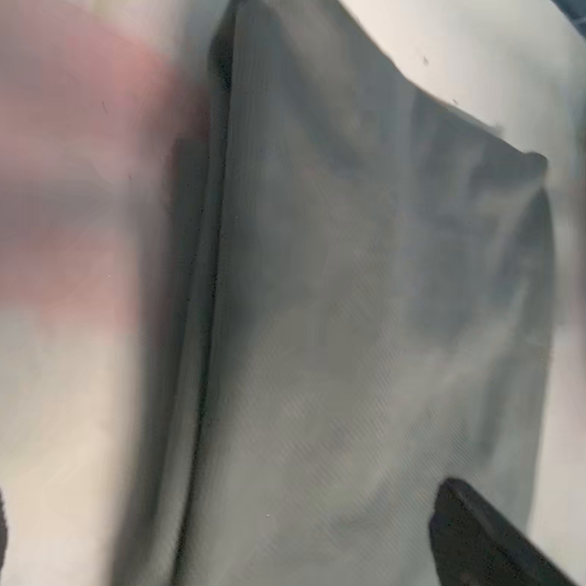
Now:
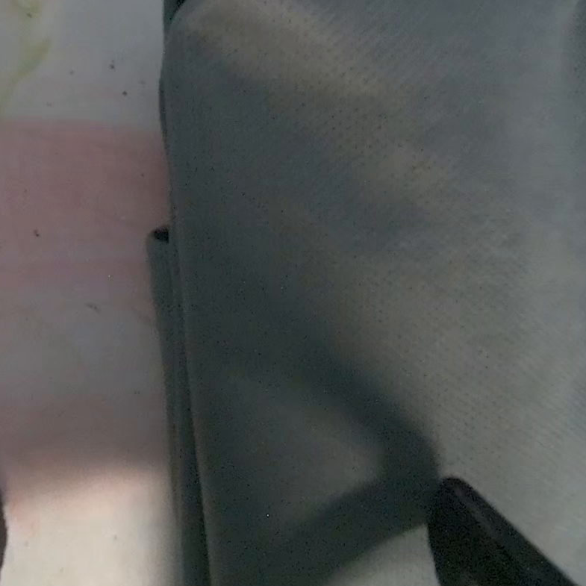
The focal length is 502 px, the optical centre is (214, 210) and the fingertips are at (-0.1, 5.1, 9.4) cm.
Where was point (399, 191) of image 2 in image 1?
[351, 144]
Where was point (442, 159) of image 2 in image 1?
[372, 133]
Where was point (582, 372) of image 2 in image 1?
[411, 300]
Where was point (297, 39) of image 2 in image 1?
[317, 34]
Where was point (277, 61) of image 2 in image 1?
[306, 40]
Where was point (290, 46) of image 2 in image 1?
[313, 36]
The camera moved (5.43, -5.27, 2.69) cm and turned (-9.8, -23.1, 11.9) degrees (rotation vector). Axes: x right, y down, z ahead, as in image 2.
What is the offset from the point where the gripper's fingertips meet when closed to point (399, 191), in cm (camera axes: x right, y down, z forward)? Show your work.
Same point in image 1: (351, 144)
Lens distortion: small
Without the rotation = (351, 144) rotated by (9.8, 23.1, -11.9) degrees = (591, -33)
Shift in y = -33 - 191 = -224 px
Pixels from centre = -33 - 210 = -243 px
Depth = (focal length * move down - pixels from centre * move ahead) / shift = (502 * (-5.27) - (-243) * 2.69) / (-224) = (-2645.54 - (-653.67)) / (-224) = -1991.87 / (-224) = 8.9 cm
Right of the camera = (x - centre x) * depth / focal length = (399 - 214) * 8.9 / 502 = 3.3 cm
Down from the camera = (y - centre y) * depth / focal length = (191 - 210) * 8.9 / 502 = -0.3 cm
Offset = (right, down, depth) - fingertips = (3.3, -0.3, 8.9) - (-0.1, 5.1, 9.4) = (3.4, -5.4, -0.5) cm
If I closed now, would that point be between the fingertips? no
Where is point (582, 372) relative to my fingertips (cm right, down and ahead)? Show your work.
Same point in image 1: (411, 300)
Lens distortion: small
Without the rotation = (411, 300) rotated by (9.8, 23.1, -11.9) degrees = (713, 146)
Shift in y = 146 - 372 = -226 px
Pixels from centre = 146 - 210 = -64 px
Depth = (focal length * move down - pixels from centre * move ahead) / shift = (502 * (-5.27) - (-64) * 2.69) / (-226) = (-2645.54 - (-172.16)) / (-226) = -2473.38 / (-226) = 10.9 cm
Right of the camera ≈ 8.0 cm
Down from the camera ≈ 3.3 cm
Offset = (right, down, depth) - fingertips = (8.0, 3.3, 10.9) - (-0.1, 5.1, 9.4) = (8.1, -1.8, 1.5) cm
If I closed now, would that point be between the fingertips? no
